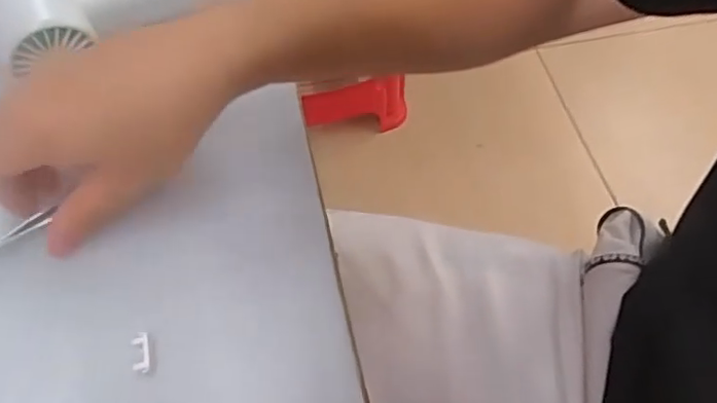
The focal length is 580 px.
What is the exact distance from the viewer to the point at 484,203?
117.6cm

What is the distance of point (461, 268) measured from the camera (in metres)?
0.495

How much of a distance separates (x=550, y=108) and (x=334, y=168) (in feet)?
1.365

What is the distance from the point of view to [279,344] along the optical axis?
0.938 feet

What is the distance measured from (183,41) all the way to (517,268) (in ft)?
1.121

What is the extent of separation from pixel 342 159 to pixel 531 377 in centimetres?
69.9

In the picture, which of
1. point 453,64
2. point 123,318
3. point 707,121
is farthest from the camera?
point 707,121

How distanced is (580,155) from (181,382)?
3.391 feet

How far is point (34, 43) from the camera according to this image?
301 millimetres

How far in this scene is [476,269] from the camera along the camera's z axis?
492 millimetres

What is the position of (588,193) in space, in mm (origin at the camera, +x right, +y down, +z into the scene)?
(446, -16, 1173)

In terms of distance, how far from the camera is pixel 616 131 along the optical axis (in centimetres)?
113.0

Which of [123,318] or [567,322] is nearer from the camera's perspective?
[123,318]

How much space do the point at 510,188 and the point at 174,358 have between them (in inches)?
38.70

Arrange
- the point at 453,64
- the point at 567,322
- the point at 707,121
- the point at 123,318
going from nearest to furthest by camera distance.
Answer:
the point at 123,318
the point at 453,64
the point at 567,322
the point at 707,121

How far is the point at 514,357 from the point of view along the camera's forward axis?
0.464m

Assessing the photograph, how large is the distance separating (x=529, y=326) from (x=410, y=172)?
69.1 cm

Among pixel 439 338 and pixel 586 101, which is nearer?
pixel 439 338

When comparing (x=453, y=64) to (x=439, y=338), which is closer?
(x=453, y=64)

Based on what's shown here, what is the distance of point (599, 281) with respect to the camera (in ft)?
1.376

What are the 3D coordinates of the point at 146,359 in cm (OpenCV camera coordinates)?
(-9.9, 7.4, 26.6)

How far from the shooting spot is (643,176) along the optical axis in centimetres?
115.9

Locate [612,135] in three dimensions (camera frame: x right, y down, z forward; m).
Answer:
(0.475, -0.125, 1.134)
